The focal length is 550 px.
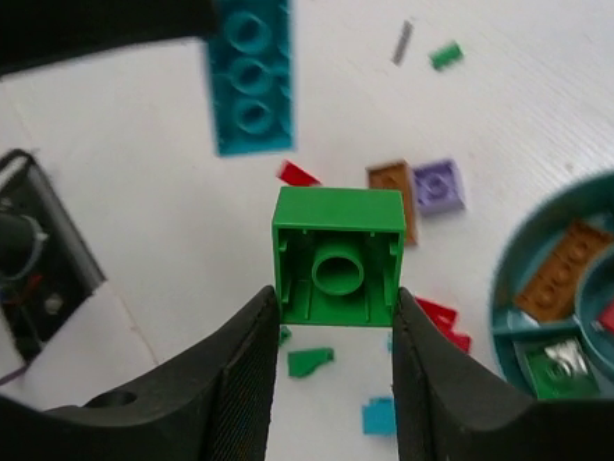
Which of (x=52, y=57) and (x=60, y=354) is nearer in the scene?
(x=52, y=57)

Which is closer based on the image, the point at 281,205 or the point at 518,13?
the point at 281,205

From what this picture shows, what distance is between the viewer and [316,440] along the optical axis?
1.296 feet

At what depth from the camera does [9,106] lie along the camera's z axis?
2.231 ft

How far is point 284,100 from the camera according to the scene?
0.210m

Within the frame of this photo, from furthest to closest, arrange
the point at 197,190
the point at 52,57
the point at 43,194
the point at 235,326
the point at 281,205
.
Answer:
the point at 43,194, the point at 197,190, the point at 52,57, the point at 281,205, the point at 235,326

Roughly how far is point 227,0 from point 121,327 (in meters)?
0.388

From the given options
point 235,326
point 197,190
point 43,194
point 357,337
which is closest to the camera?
point 235,326

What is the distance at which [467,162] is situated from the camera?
397 mm

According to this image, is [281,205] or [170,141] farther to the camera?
[170,141]

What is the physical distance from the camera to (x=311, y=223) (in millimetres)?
129

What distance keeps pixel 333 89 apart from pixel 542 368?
0.946 feet

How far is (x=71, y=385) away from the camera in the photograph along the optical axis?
20.32 inches

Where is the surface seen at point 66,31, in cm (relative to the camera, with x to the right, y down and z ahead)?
(-7.1, -5.9, 17.0)

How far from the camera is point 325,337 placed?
41.4cm

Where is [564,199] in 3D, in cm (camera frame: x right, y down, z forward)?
(13.7, -1.6, 27.8)

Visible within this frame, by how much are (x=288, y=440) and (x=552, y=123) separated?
0.988 feet

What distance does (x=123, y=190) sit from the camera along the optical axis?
557 mm

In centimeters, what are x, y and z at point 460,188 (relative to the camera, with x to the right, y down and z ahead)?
(10.9, -3.0, 37.8)

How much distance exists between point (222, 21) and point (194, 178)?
339 mm

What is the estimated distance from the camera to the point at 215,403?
0.271ft

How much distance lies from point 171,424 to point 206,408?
1.4cm

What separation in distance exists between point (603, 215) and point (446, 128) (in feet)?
0.469
